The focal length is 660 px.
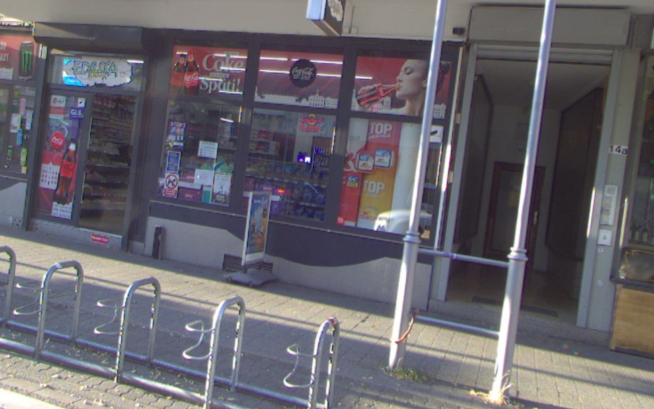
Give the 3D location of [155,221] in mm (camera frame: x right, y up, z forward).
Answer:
(-2554, -243, 9610)

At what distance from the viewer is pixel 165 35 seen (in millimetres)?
9528

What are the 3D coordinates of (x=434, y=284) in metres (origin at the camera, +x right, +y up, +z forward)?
(1.30, -0.95, 8.51)

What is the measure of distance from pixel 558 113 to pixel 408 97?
233 inches

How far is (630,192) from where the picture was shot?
7.83 meters

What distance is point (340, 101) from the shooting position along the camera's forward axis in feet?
28.9

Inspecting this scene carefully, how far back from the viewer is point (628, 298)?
25.8 feet

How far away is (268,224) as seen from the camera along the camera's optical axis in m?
9.01

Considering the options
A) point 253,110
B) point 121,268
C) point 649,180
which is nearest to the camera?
point 121,268

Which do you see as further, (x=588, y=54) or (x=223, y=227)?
(x=223, y=227)

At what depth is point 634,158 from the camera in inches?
309

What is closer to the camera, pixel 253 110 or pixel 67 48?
pixel 253 110

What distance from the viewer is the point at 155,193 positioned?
964 centimetres

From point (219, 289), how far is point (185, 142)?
246 centimetres

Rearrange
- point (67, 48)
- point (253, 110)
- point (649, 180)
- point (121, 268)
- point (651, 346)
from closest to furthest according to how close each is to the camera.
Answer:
point (651, 346) → point (121, 268) → point (253, 110) → point (67, 48) → point (649, 180)

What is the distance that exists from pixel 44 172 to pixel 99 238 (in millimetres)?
1495

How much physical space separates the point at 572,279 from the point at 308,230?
4449mm

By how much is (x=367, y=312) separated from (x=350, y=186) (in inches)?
67.4

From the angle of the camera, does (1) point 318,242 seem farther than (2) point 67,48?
No

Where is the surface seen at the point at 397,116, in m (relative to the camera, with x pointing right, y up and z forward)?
(0.88, 1.09, 8.65)

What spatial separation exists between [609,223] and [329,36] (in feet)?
12.6

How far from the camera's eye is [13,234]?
32.1ft

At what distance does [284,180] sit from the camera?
10.3 meters
